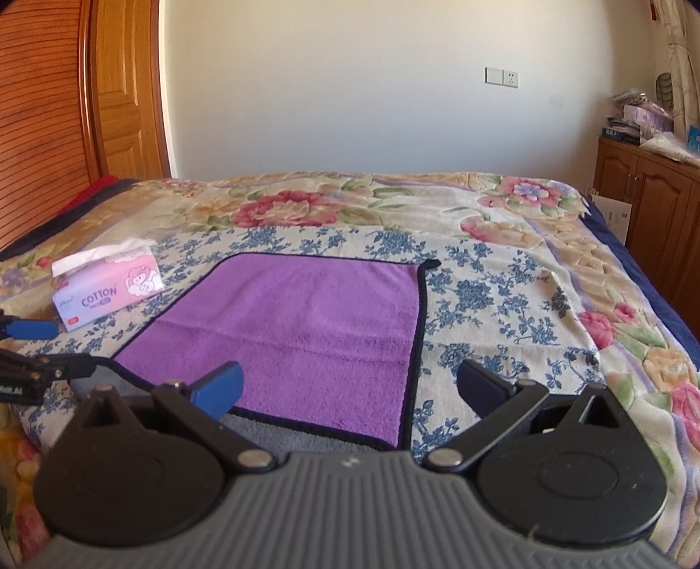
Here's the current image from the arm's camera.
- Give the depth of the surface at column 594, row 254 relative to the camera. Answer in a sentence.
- I'd estimate 0.485m.
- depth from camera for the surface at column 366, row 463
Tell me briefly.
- Approximately 0.055m.
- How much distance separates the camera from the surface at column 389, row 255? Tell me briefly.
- Looks like 0.461m.
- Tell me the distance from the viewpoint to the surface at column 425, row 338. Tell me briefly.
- Estimated at 0.299m.
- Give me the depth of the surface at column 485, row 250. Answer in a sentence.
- I'd estimate 0.462m.
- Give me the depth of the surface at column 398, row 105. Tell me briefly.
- Maybe 1.397m.
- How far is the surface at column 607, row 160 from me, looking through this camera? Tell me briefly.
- 1.162m or so.
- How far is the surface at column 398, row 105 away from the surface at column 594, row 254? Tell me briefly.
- Looks like 1.252m.
